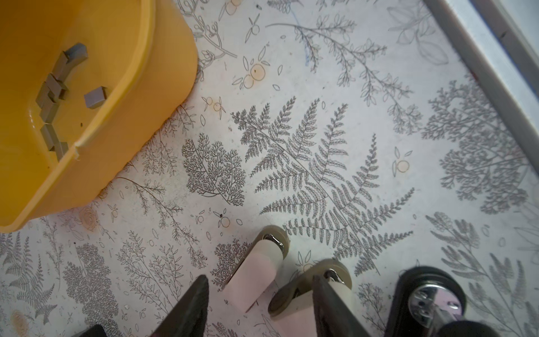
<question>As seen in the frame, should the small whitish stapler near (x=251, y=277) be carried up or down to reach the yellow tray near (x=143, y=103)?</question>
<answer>up</answer>
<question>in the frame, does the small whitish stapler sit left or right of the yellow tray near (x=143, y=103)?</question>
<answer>right</answer>
